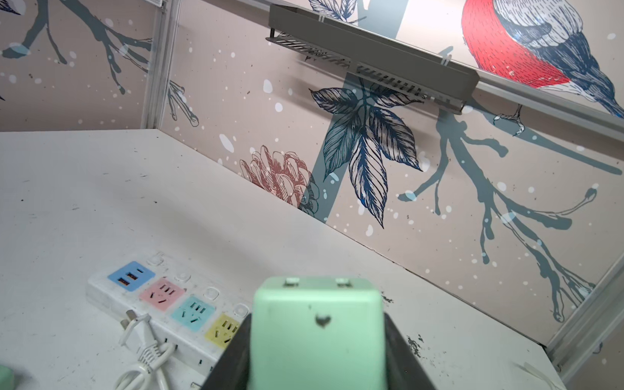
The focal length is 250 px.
Which of the surface at column 212, row 235 or the surface at column 205, row 86 is the shorter distance from the camera?
A) the surface at column 212, row 235
B) the surface at column 205, row 86
A) the surface at column 212, row 235
Depth check: is the surface at column 437, row 303 in front of the surface at column 31, row 322 from the camera's point of view?
A) Yes
B) No
B) No
I'd like to know which is nearer the camera: the surface at column 553, row 240 or the surface at column 95, row 254.
A) the surface at column 95, row 254
B) the surface at column 553, row 240
A) the surface at column 95, row 254
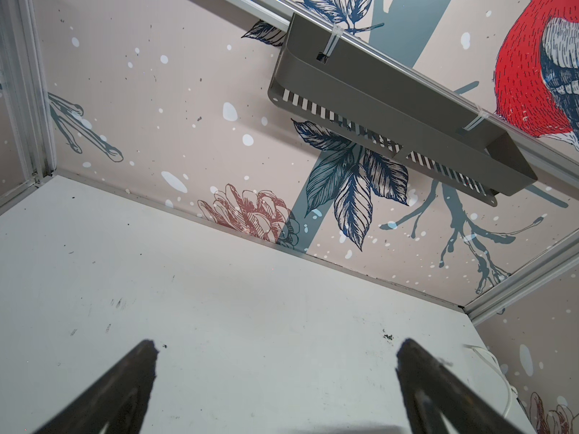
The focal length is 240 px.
Depth check: is the surface at column 53, row 341 in front of the surface at column 246, row 98 from the camera's point of view?
A) Yes
B) No
A) Yes
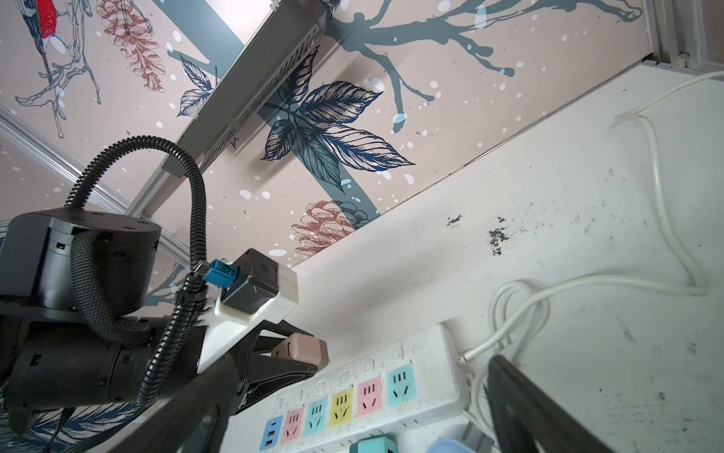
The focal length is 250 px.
Depth check: is the surface at column 389, row 74 in front of the surface at column 263, row 30 from the camera's point of view?
A) No
B) Yes
A) No
